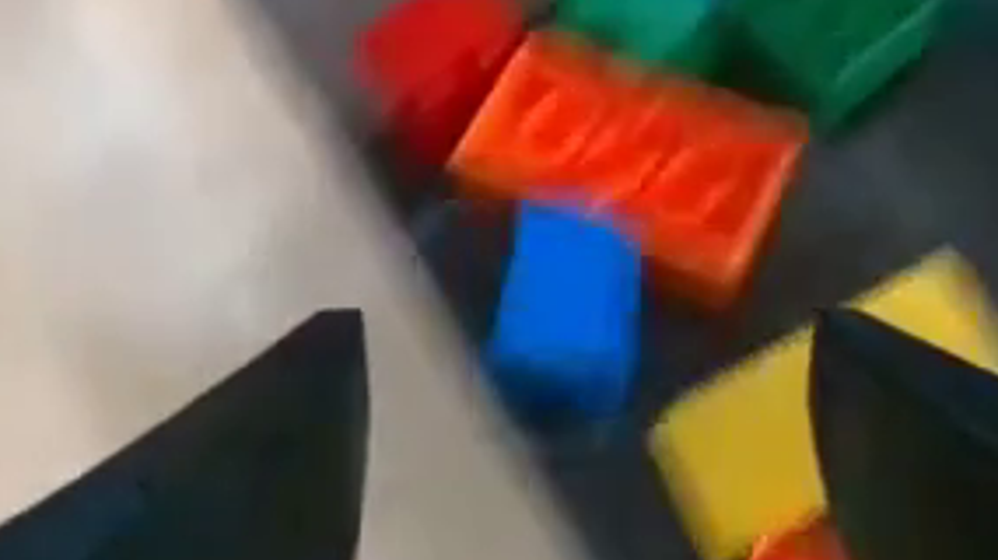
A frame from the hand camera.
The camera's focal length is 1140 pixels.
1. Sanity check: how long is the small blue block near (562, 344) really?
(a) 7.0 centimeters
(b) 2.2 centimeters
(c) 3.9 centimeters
c
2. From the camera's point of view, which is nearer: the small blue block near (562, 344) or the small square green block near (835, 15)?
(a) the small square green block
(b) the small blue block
b
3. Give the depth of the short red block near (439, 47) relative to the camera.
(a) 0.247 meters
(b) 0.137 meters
a
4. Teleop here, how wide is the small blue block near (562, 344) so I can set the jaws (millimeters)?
25 millimeters
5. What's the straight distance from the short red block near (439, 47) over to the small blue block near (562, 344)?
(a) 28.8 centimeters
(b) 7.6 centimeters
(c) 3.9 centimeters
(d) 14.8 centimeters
b
